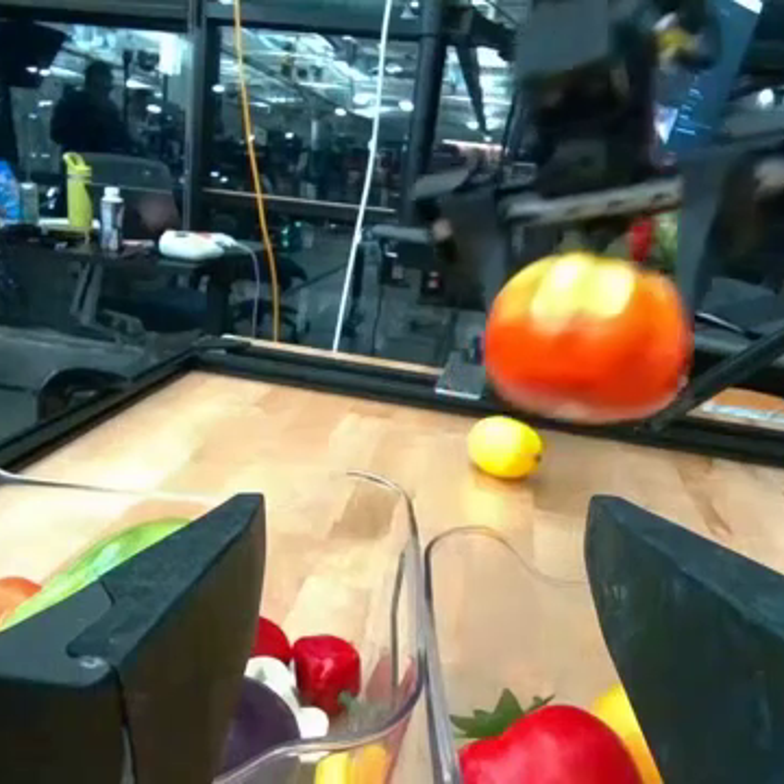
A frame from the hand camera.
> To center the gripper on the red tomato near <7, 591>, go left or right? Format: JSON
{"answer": "left"}
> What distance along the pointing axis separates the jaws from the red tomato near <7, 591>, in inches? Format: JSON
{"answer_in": 6.7}
